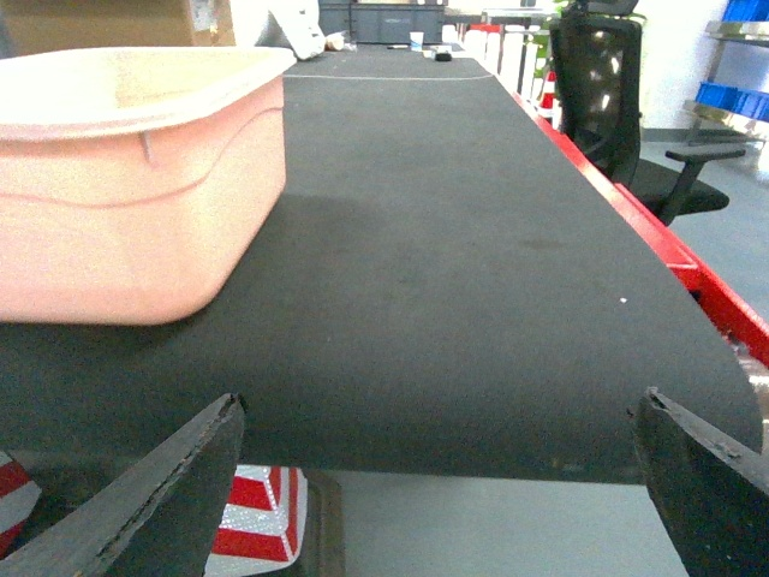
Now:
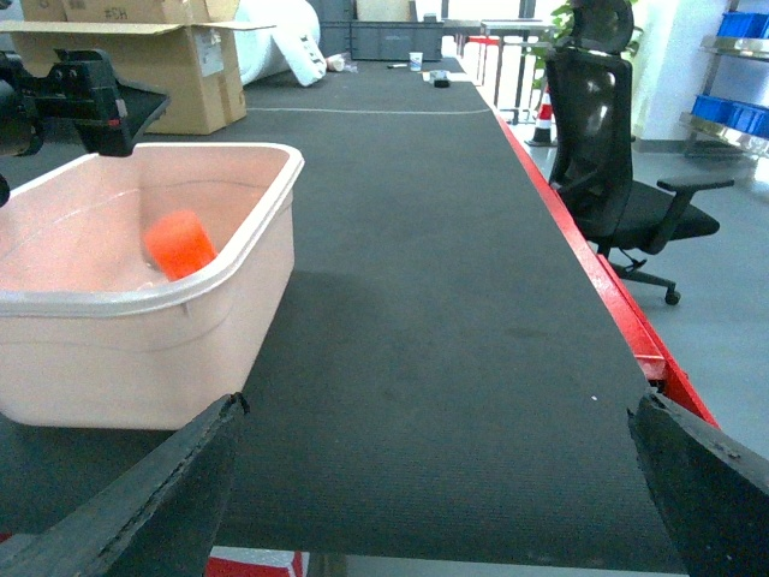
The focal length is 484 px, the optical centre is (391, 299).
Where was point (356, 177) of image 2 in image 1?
[354, 125]
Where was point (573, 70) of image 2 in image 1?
[579, 35]
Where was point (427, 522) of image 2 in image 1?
[434, 420]
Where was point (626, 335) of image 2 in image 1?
[653, 247]
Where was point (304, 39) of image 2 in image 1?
[302, 12]
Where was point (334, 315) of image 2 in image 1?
[328, 230]
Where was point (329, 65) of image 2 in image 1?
[328, 43]
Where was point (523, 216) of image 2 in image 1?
[532, 155]
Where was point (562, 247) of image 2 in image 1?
[576, 176]
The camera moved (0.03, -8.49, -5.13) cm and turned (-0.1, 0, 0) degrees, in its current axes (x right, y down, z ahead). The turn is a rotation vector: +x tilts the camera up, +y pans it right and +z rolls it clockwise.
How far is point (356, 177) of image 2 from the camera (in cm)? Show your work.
Same point in image 1: (354, 125)
Lens distortion: small
Corrected for the turn = (354, 125) rotated by (0.1, 0, 0) degrees = (354, 124)
Disparity in y = 124 − 177 = -53 px
Pixels from centre = 124 − 299 = -175 px
Depth = (focal length × move down − pixels from centre × move ahead) / disparity = (484 × (-8.49) − (-175) × (-5.13)) / (-53) = (-4109.16 − 897.75) / (-53) = -5006.91 / (-53) = 94.5 cm
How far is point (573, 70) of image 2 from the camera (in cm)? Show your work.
Same point in image 1: (579, 35)
Lens distortion: small
Corrected for the turn = (579, 35) rotated by (0.1, 0, 0) degrees = (579, 34)
Disparity in y = 34 − 70 = -36 px
Pixels from centre = 34 − 299 = -265 px
Depth = (focal length × move down − pixels from centre × move ahead) / disparity = (484 × (-8.49) − (-265) × (-5.13)) / (-36) = (-4109.16 − 1359.45) / (-36) = -5468.61 / (-36) = 151.9 cm
